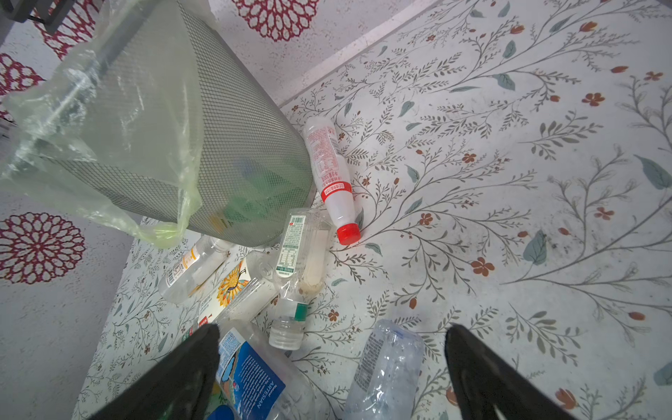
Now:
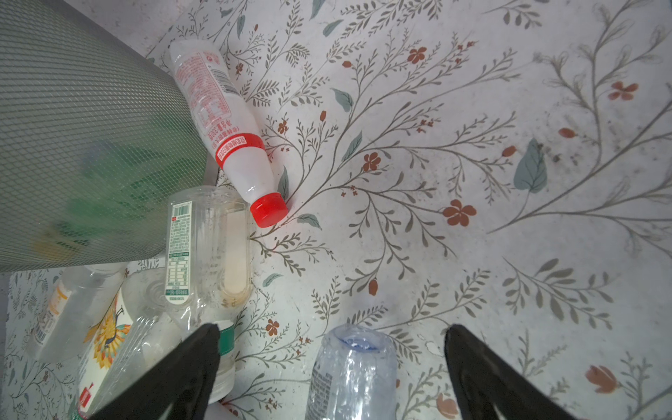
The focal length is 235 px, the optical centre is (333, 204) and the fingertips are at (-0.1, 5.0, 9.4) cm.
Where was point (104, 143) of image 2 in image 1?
[260, 168]
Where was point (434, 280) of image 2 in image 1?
[457, 307]
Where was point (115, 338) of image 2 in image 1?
[235, 287]
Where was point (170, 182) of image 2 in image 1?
[287, 200]
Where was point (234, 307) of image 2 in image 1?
[307, 294]
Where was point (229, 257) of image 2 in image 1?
[310, 259]
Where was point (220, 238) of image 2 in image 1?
[306, 246]
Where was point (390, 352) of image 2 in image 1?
[420, 346]
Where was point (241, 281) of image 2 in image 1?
[316, 278]
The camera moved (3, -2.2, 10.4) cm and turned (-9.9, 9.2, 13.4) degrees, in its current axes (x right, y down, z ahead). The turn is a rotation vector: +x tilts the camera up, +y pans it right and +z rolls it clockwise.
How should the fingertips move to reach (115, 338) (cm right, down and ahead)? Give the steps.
Match in image 1: (235, 287)
Lens distortion: small
With the camera's turn undone = (235, 287) rotated by (9.9, -9.2, -13.4) degrees = (213, 273)
Shift in x = 213 − 115 = 98 px
Pixels from centre = 213 − 333 = -120 px
Depth = (focal length × move right − pixels from centre × move ahead) / shift = (235 × 3 − (-120) × 10.4) / 98 = (705 − (-1248)) / 98 = 1953 / 98 = 19.9 cm
Right of the camera ≈ -18.5 cm
Down from the camera ≈ 10.6 cm
Offset = (right, down, depth) − fingertips = (-18.5, 10.6, 19.9) − (-0.1, 5.0, 9.4) = (-18.4, 5.6, 10.5) cm
If I closed now, would that point be between the fingertips? no
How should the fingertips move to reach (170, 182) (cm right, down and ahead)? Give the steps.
Match in image 1: (287, 200)
Lens distortion: small
With the camera's turn undone = (287, 200) rotated by (9.9, -9.2, -13.4) degrees = (241, 174)
Shift in x = 241 − 170 = 71 px
Pixels from centre = 241 − 333 = -92 px
Depth = (focal length × move right − pixels from centre × move ahead) / shift = (235 × 3 − (-92) × 10.4) / 71 = (705 − (-956.8)) / 71 = 1661.8 / 71 = 23.4 cm
Right of the camera = (x − centre x) × depth / focal length = (170 − 333) × 23.4 / 235 = -16.2 cm
Down from the camera = (y − centre y) × depth / focal length = (182 − 204) × 23.4 / 235 = -2.2 cm
Offset = (right, down, depth) − fingertips = (-16.2, -2.2, 23.4) − (-0.1, 5.0, 9.4) = (-16.1, -7.2, 14.0) cm
If I closed now, would that point be between the fingertips? no
